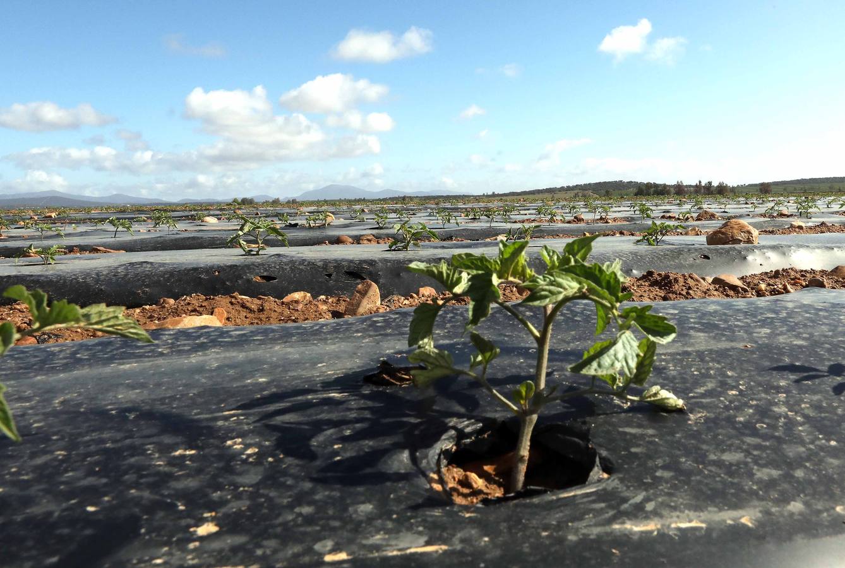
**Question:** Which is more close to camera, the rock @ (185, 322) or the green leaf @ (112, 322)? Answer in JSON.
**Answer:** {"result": "green leaf"}

